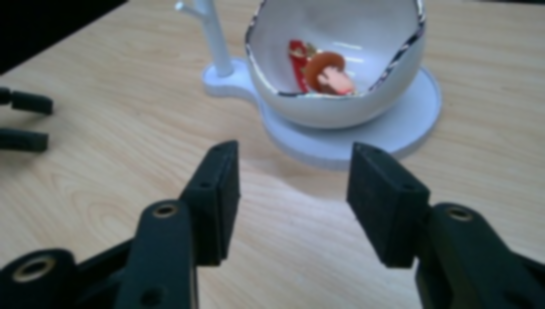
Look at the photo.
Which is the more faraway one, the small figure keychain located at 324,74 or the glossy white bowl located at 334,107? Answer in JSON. {"value": "small figure keychain"}
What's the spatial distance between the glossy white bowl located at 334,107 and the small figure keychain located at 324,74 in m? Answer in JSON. {"value_m": 0.057}
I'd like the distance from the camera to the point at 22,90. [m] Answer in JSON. {"value_m": 0.419}
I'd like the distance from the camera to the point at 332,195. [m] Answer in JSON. {"value_m": 0.220}
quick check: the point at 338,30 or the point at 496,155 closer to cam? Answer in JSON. {"value": "point at 496,155"}
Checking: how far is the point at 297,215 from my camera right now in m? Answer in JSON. {"value_m": 0.214}
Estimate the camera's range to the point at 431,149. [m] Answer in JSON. {"value_m": 0.230}
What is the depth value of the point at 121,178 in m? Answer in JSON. {"value_m": 0.271}
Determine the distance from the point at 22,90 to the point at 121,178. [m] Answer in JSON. {"value_m": 0.299}
